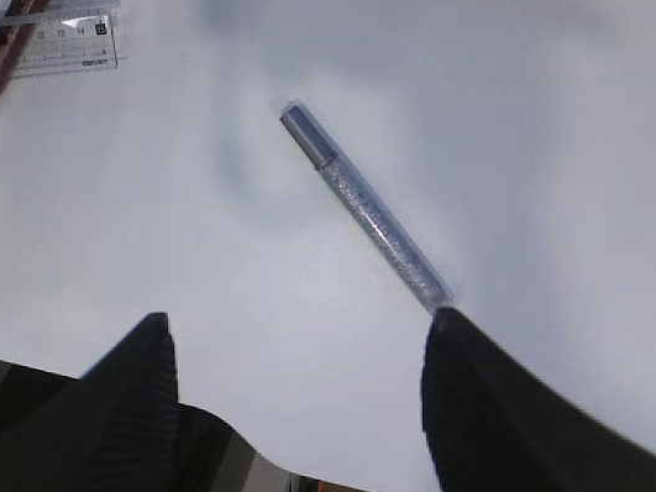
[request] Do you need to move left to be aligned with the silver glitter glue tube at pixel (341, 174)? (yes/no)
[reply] No.
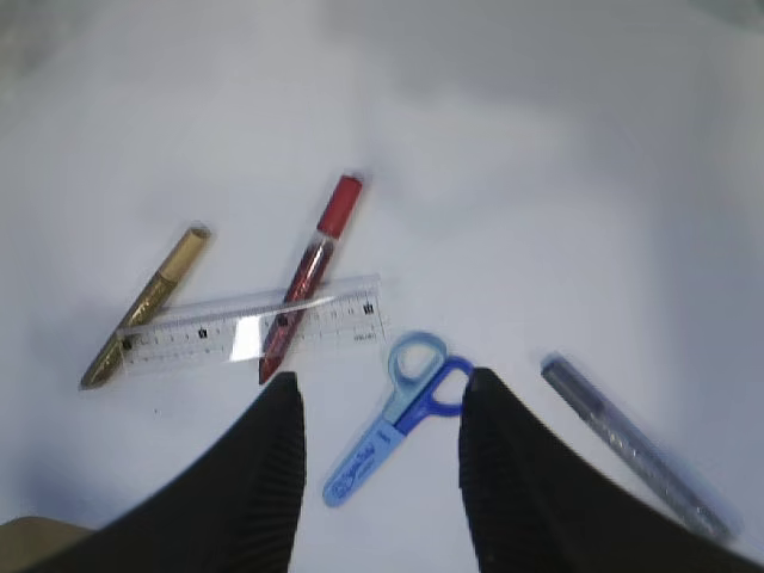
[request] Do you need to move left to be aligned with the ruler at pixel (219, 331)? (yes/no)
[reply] Yes.
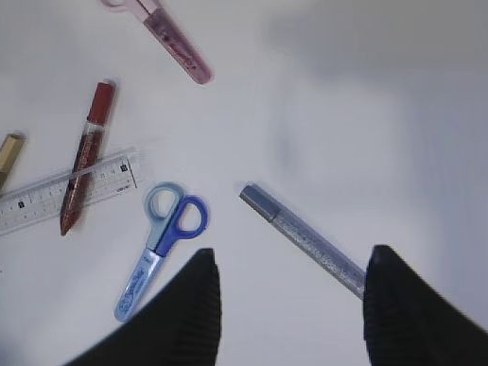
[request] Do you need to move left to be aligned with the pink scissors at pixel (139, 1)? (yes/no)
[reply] Yes.
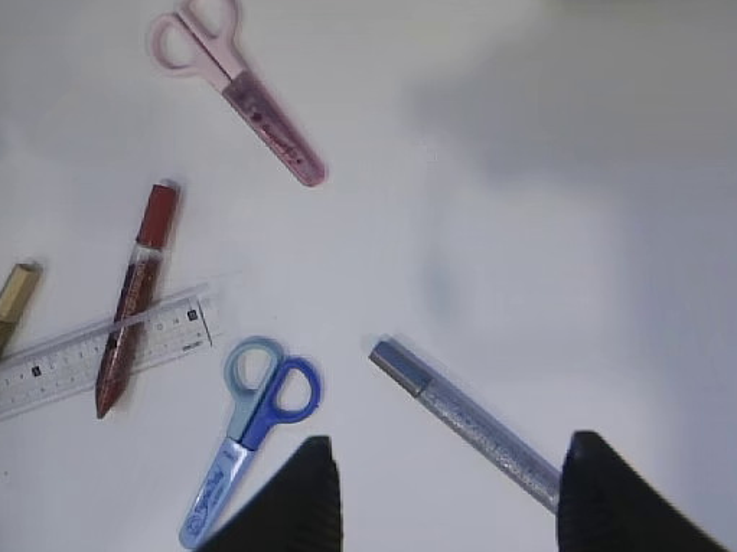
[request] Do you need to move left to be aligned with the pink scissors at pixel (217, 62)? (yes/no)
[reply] Yes.
